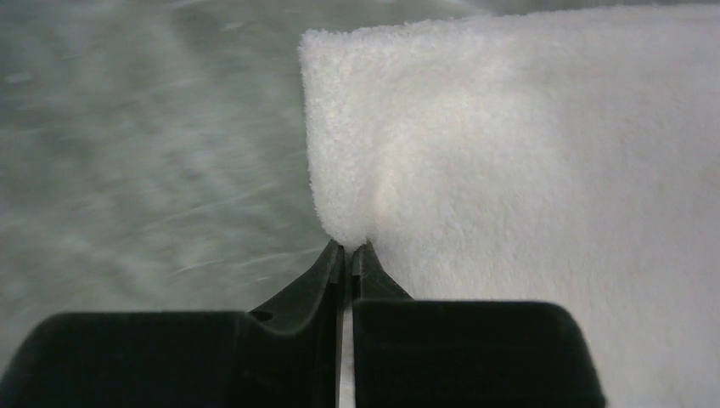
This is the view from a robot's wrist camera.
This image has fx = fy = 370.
Tell me how far it is between the spot at pixel (213, 161) and the spot at pixel (590, 314).
(a) 16.7 cm (b) 26.4 cm
(a) 16.7 cm
What's the depth of the spot at pixel (107, 43) in this frame?
(a) 24.9 cm (b) 14.0 cm (c) 7.8 cm
(b) 14.0 cm
What's the z-distance of the spot at pixel (213, 161) from the camera?
(a) 7.2 cm (b) 3.5 cm (c) 15.0 cm (d) 1.7 cm
(c) 15.0 cm
Camera-to-spot at pixel (590, 314) range?
(a) 15.1 cm (b) 33.6 cm (c) 50.1 cm (d) 22.5 cm
(a) 15.1 cm
Tell me the distance between the spot at pixel (18, 221) and the spot at pixel (127, 218).
(a) 5.0 cm (b) 8.1 cm
(a) 5.0 cm
What's the z-distance of the spot at pixel (127, 218) from the camera?
(a) 15.8 cm (b) 30.2 cm
(a) 15.8 cm
So how far is the spot at pixel (252, 83) from the spot at pixel (395, 161)?
(a) 2.9 cm (b) 13.4 cm (c) 6.2 cm (d) 28.5 cm
(c) 6.2 cm
